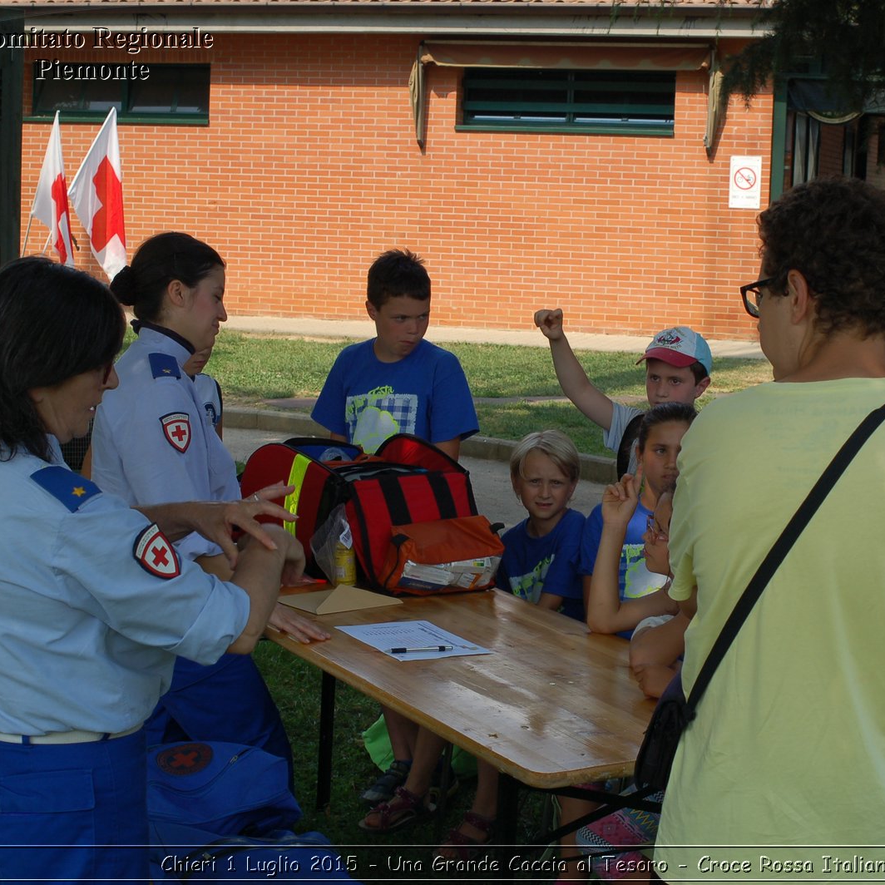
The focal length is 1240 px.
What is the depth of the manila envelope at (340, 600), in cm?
363.9
